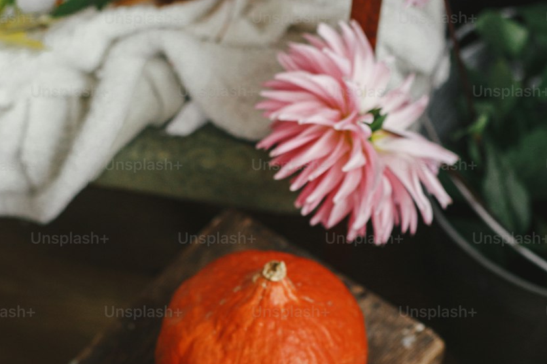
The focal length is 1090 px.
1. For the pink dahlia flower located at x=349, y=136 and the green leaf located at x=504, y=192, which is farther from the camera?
The green leaf
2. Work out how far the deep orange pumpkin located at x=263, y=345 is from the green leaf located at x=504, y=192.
36.7 cm
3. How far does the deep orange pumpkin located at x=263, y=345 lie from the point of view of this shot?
76.6 cm
